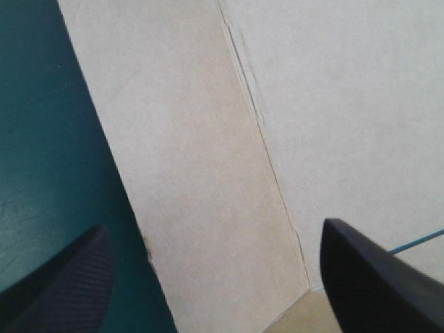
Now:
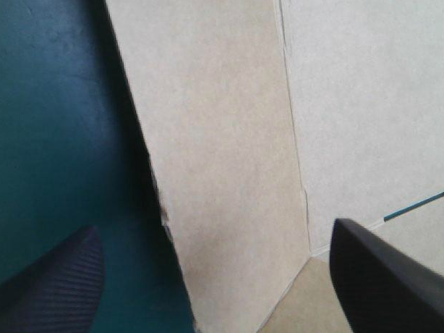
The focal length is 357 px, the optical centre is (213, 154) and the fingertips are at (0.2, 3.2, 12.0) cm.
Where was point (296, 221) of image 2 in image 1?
[286, 258]
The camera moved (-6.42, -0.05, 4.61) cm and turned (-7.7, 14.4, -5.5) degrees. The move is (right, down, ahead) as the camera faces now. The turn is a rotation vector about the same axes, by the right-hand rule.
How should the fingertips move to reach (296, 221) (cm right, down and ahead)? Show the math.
Same point in image 1: (286, 258)
Lens distortion: small
With the camera's turn undone = (286, 258) rotated by (7.7, -14.4, 5.5) degrees = (187, 208)
Shift in x = 187 - 296 = -109 px
Pixels from centre = 187 - 213 = -26 px
Depth = (focal length × move right - pixels from centre × move ahead) / shift = (357 × (-6.42) - (-26) × 4.61) / (-109) = (-2291.94 - (-119.86)) / (-109) = -2172.08 / (-109) = 19.9 cm
Right of the camera = (x - centre x) × depth / focal length = (296 - 213) × 19.9 / 357 = 4.6 cm
Down from the camera = (y - centre y) × depth / focal length = (221 - 154) × 19.9 / 357 = 3.7 cm
From the fingertips = (right, down, depth) - fingertips = (4.6, 3.7, 19.9) - (0.2, 3.2, 12.0) = (4.4, 0.5, 7.9) cm
Is that point where the fingertips would close? no
